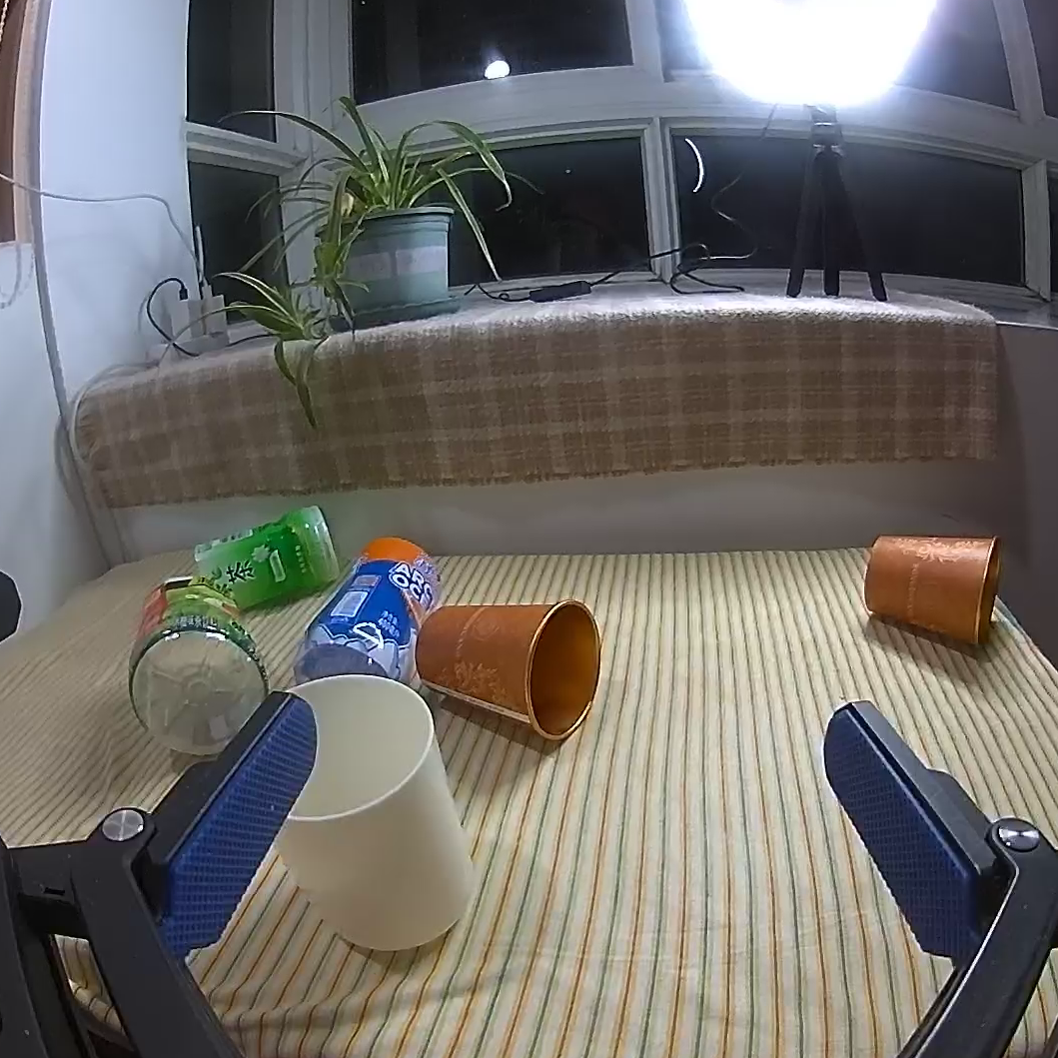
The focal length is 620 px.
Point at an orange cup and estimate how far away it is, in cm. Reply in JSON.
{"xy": [519, 659], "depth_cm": 28.9}
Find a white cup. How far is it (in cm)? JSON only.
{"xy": [374, 839], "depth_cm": 16.7}
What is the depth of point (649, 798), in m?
0.271
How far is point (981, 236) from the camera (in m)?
1.054
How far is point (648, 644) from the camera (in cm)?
39.1
